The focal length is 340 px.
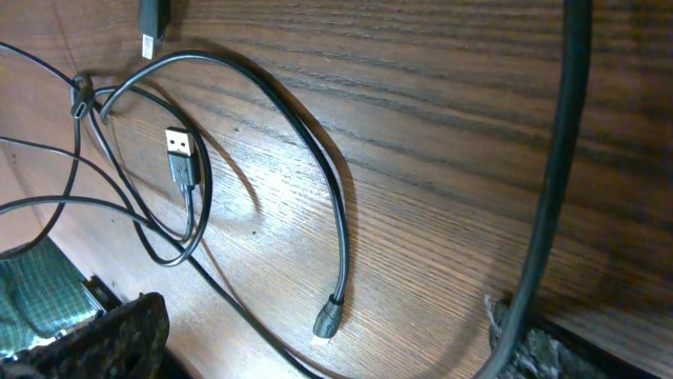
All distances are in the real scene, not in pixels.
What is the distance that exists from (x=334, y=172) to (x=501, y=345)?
69mm

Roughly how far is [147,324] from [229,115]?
0.283 ft

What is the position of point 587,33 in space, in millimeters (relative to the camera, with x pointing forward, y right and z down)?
(61, 46, -28)

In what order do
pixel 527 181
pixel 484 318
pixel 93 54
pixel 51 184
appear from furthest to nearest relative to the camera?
pixel 51 184, pixel 93 54, pixel 484 318, pixel 527 181

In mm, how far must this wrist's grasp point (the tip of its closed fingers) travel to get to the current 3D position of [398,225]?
33

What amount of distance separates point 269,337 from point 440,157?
16.1cm

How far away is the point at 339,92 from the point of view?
102 millimetres

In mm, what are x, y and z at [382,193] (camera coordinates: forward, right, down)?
(106, 15, 1)

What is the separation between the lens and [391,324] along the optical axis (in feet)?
0.416

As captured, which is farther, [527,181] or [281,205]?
[281,205]

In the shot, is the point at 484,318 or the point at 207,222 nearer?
the point at 484,318

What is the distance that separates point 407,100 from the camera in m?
0.089

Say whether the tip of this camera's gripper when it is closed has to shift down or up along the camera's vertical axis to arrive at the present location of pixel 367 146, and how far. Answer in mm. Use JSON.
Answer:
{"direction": "up", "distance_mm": 47}

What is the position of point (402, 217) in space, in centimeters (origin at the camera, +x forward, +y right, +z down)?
(10.4, 2.1, 0.9)

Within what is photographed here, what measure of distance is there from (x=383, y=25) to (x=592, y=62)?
46 mm

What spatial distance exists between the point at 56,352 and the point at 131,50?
16.1 centimetres

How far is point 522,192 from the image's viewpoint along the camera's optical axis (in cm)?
7.9

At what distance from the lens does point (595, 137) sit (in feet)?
0.218

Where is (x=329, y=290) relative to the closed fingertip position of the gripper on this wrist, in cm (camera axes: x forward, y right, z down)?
(4.9, -0.1, 0.8)

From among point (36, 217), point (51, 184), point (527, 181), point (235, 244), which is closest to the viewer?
point (527, 181)

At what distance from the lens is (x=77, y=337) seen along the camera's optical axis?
6.6cm

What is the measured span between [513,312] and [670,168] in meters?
0.044

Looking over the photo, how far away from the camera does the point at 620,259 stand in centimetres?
7.2

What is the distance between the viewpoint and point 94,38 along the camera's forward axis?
0.198 meters

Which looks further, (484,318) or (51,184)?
(51,184)

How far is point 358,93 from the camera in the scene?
9.8 centimetres

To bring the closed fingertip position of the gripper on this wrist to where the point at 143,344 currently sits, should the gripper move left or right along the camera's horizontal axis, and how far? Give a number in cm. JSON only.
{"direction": "left", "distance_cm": 4.6}
